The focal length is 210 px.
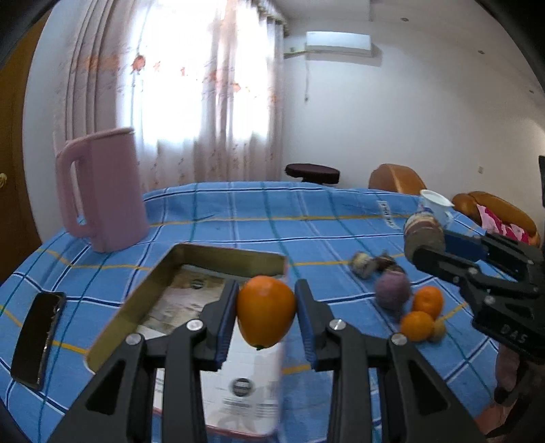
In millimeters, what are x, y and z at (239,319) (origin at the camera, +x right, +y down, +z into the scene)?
(-14, 46, 104)

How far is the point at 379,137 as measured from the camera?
205.5 cm

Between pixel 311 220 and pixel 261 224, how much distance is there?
11.0 cm

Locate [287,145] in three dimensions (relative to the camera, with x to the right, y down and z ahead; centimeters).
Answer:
(28.0, -113.3, 252.7)

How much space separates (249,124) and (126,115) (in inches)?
51.60

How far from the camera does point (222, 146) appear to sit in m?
1.47

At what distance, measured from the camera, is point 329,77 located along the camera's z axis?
6.442 ft

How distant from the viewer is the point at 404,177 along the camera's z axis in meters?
1.27

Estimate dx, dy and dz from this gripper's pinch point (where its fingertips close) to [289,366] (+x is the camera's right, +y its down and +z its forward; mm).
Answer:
(22, 88, 32)

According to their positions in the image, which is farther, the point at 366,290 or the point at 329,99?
the point at 329,99

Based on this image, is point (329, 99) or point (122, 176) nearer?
point (122, 176)

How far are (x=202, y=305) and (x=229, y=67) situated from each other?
1715 millimetres

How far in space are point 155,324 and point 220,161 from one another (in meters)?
1.47

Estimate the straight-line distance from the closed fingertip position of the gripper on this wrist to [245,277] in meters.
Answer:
0.14

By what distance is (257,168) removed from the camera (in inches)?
84.24

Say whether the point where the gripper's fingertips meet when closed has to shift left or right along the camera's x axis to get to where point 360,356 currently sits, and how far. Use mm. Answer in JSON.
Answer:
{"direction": "right", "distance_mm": 33}

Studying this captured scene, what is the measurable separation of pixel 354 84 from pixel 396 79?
571mm

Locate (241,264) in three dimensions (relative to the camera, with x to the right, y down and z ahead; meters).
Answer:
(-0.032, 0.040, 0.262)

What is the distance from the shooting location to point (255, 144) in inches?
80.18

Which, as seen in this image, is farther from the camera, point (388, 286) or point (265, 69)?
point (265, 69)

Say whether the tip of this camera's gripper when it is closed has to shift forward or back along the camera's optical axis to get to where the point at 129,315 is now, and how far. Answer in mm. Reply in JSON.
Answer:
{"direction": "forward", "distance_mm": 33}

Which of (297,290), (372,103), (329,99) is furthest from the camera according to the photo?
(329,99)

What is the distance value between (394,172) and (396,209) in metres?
1.10

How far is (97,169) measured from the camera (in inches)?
9.64

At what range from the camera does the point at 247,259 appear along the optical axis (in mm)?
256

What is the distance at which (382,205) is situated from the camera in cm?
48.5

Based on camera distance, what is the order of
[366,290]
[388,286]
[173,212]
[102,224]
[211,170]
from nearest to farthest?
[388,286], [366,290], [102,224], [173,212], [211,170]
